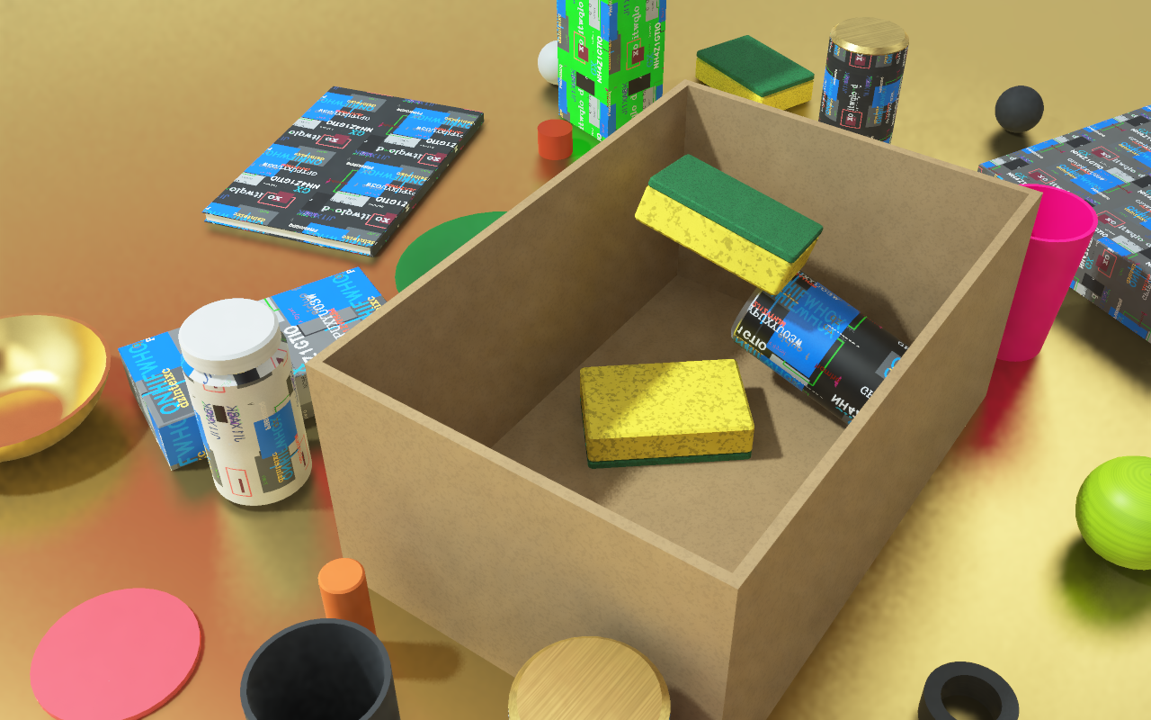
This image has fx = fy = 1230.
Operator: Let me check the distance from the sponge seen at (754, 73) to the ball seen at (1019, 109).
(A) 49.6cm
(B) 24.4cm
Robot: (B)
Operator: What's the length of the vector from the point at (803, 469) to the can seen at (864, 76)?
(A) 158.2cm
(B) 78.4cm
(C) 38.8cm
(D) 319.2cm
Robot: (C)
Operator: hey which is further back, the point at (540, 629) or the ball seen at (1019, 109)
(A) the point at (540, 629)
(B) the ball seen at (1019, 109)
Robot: (B)
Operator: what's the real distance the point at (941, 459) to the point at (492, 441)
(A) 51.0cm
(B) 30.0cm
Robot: (B)
